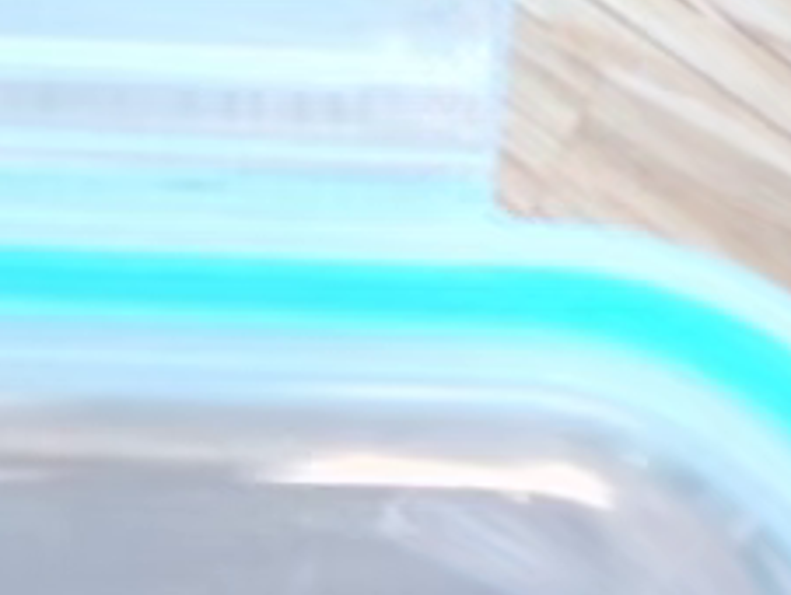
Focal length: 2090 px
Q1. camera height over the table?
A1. The camera is at 0.213 m.

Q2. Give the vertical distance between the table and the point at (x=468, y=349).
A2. Its height is 0.000 m.

